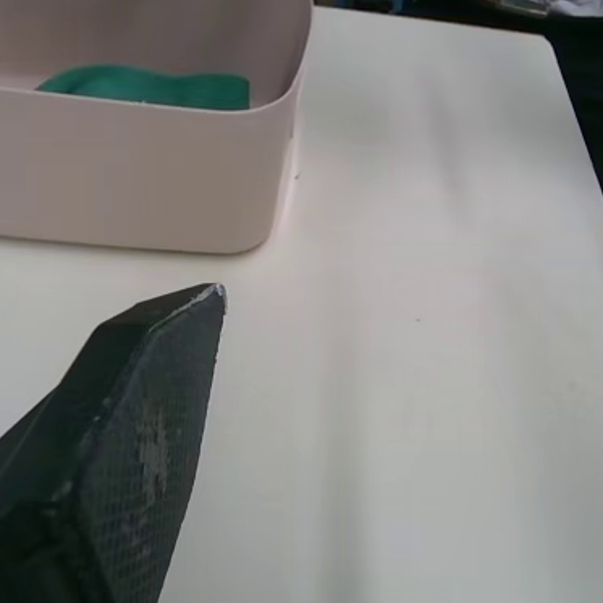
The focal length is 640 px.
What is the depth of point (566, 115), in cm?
50.2
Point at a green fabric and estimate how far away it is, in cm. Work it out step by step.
Location: (109, 81)
Edge pixels: (53, 78), (249, 94)
Size in pixels = √((249 - 53)² + (94 - 78)²) = 197 px
Actual size ≈ 11.4 cm
Depth = focal length × actual size / size in pixels = 640 × 11.4 / 197 = 37.0 cm
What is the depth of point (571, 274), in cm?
36.8
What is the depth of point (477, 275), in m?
0.359
